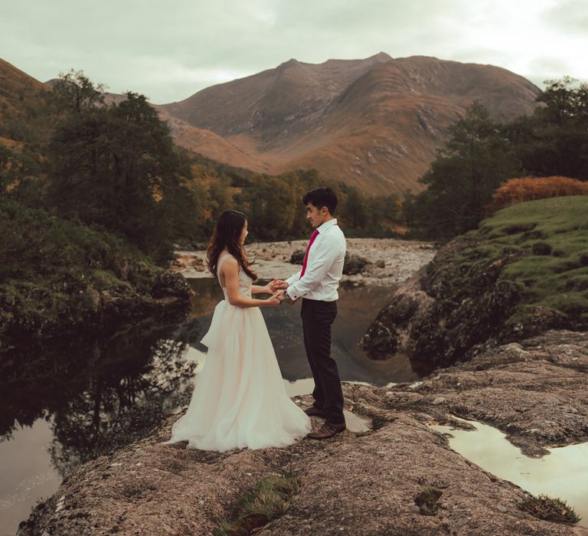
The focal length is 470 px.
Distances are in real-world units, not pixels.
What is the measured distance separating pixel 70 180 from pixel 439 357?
99.1 ft

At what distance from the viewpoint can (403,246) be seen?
67.5 m

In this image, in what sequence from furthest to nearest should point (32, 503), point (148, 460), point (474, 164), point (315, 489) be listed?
point (474, 164)
point (32, 503)
point (148, 460)
point (315, 489)

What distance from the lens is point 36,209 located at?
2748 cm

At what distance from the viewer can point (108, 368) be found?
16.8 meters

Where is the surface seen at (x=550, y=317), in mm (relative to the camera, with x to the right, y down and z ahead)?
(6913, 1329, 12727)

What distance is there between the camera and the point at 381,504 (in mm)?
4191

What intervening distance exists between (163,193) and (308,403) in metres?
32.2

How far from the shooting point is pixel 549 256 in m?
16.4

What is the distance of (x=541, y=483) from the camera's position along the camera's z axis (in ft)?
17.4

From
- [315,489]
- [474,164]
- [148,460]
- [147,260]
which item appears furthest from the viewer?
[474,164]

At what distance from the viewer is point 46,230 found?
2423cm

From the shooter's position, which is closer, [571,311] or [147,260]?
[571,311]

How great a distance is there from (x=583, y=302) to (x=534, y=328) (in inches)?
60.7

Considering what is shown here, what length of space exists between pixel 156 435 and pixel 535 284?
12.1 m

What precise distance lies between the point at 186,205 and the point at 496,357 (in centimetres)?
2997

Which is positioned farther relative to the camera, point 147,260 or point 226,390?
point 147,260

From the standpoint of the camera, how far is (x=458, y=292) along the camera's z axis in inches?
695

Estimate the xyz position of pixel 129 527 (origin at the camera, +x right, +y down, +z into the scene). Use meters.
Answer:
(-1.42, 2.24, 4.08)

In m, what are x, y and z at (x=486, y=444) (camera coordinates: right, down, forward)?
(2.62, 2.40, 6.43)

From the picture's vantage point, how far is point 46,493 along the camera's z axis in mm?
9578

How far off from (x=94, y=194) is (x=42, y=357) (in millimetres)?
18755

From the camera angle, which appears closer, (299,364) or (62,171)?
(299,364)
